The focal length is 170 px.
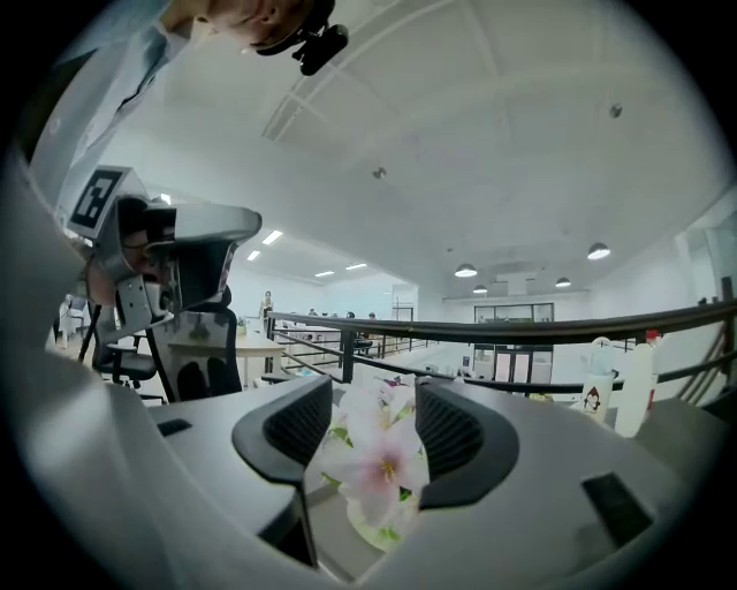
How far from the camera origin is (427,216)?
11.652ft

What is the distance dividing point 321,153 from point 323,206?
34.08 inches

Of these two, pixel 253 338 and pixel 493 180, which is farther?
pixel 493 180

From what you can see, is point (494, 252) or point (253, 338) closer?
point (253, 338)

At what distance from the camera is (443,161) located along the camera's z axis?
2.273 m

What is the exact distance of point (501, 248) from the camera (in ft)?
13.500

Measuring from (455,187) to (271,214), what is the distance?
3151mm

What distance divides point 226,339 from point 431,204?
3793mm

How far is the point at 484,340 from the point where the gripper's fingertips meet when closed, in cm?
62.8

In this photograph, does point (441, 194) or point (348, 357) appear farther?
point (441, 194)

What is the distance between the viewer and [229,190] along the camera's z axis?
5.738 ft

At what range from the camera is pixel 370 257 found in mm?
3588

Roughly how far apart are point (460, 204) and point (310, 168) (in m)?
2.894

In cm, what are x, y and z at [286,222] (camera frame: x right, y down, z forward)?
(-125.1, -103.0, 236.8)

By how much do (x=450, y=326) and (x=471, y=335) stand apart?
0.290 ft

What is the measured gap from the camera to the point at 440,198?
3.050m

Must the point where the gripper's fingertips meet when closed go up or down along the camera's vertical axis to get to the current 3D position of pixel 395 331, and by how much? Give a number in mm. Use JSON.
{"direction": "down", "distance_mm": 143}

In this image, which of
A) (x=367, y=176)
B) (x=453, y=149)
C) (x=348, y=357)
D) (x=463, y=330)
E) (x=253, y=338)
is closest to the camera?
(x=463, y=330)

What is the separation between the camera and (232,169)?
65.88 inches

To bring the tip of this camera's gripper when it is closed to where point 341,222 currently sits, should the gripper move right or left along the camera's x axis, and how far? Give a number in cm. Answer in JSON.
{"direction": "left", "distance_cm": 49.5}

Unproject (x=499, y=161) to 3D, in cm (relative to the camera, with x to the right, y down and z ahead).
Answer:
(207.5, -206.9, 199.0)

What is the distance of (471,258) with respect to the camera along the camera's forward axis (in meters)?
4.906

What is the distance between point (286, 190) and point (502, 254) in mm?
5654

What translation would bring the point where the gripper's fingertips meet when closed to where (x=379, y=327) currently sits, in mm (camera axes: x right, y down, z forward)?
(60, 139, 790)

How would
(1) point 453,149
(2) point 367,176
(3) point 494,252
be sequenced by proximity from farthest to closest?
(3) point 494,252 > (2) point 367,176 > (1) point 453,149

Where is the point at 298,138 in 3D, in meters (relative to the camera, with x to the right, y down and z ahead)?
(-1.044, -2.263, 1.973)

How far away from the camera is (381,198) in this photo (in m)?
3.203
